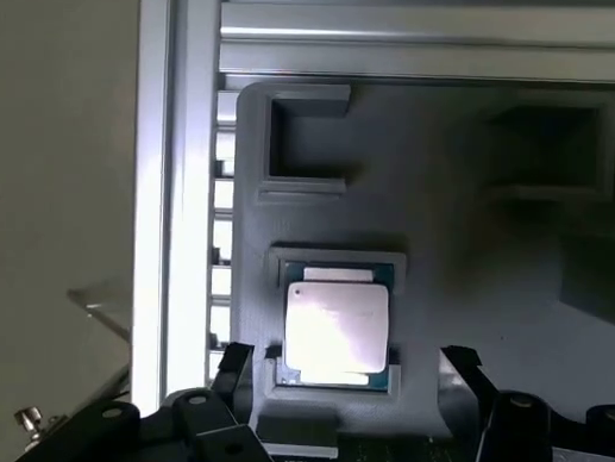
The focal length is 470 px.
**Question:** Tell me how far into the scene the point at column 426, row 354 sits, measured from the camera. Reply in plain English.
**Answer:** From the viewpoint of this photo, the point at column 426, row 354 is 20.6 centimeters away.

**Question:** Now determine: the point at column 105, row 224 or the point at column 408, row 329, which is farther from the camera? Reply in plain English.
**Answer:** Of the two, the point at column 105, row 224 and the point at column 408, row 329, the farther is the point at column 105, row 224.

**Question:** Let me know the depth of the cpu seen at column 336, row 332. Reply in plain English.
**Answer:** Looking through the camera, the cpu seen at column 336, row 332 is about 19.1 centimeters away.

